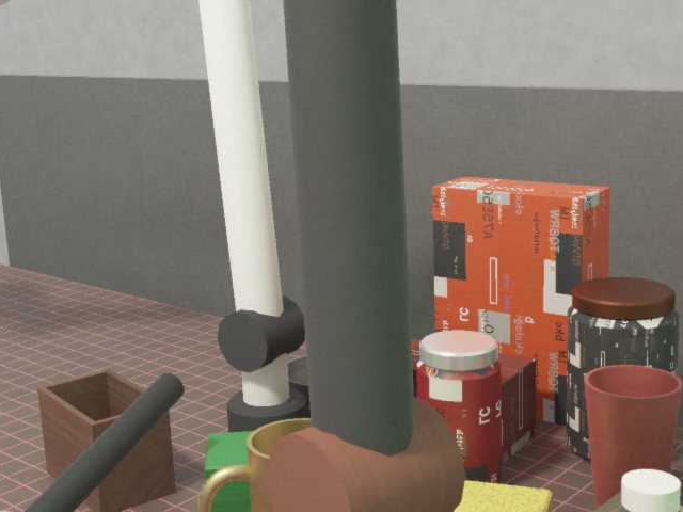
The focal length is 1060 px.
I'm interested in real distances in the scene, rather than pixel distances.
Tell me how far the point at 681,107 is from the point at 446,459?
2.213ft

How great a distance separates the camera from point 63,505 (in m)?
0.638

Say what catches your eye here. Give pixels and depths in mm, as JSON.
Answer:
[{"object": "jar", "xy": [465, 396], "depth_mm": 802}, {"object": "box", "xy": [519, 268], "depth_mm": 949}, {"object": "cup", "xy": [630, 422], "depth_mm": 738}, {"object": "bin", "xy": [78, 432], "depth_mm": 824}]

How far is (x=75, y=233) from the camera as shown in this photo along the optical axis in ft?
6.288

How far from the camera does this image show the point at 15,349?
1.234m

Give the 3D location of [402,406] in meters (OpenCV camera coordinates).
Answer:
(0.033, 0.081, 0.573)

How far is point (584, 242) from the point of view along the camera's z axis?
91.1 cm

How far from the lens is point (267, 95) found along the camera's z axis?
1526 mm

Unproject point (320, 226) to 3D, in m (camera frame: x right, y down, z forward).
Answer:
(-0.011, -0.015, 0.546)

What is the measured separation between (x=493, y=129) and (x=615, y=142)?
0.159 metres

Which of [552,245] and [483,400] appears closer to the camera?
[483,400]

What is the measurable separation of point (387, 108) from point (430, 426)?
0.182 metres

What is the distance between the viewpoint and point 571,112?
1.215 m

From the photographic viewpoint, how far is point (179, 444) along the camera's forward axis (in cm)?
94.9

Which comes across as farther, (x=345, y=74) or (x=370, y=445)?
(x=370, y=445)

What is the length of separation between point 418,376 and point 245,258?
188mm

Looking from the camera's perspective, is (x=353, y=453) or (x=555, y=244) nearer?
(x=353, y=453)

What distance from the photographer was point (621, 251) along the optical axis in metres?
1.210
